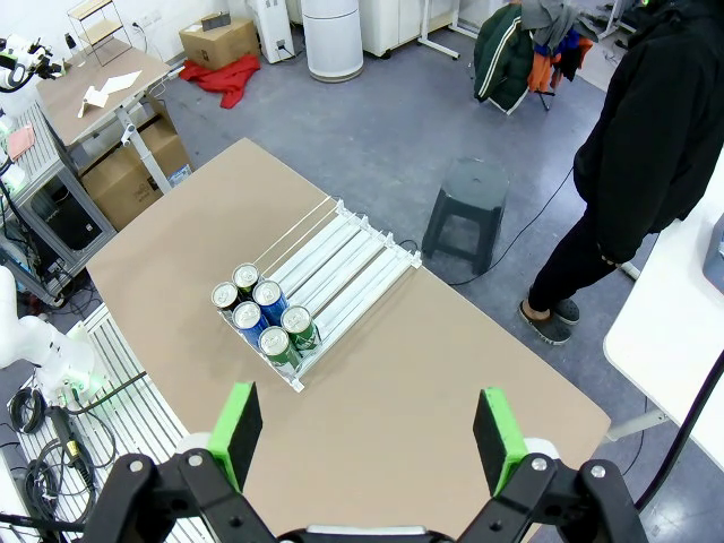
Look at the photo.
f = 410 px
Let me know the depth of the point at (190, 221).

Approximately 3.2 feet

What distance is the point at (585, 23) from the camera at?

Approximately 5.5 feet

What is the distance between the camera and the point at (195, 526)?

Approximately 2.5 feet

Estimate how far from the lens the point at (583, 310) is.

Approximately 5.8 feet

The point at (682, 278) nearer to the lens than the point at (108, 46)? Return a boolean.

True

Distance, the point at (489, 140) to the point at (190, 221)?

Approximately 6.3 feet

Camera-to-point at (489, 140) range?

Approximately 7.5 feet

